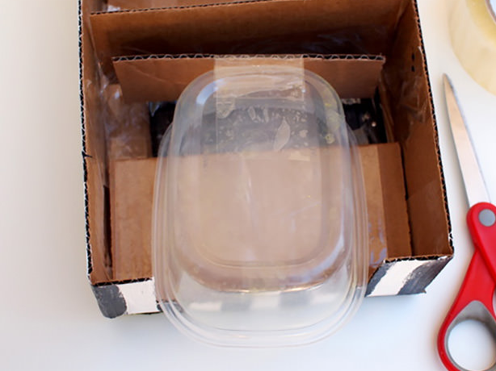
depth to the brown cardboard at <250, 26> (cm)	60.2
the metal scissor blade at <464, 148> camera range (cm)	61.8
range the corrugated cardboard edge at <193, 66> to the brown cardboard at <250, 26> (cm)	4.6
point <350, 239> depth (from camera) (cm)	56.1
distance from camera to point <13, 256> (cm)	60.2
measured depth of the corrugated cardboard edge at <193, 66> (cm)	59.1
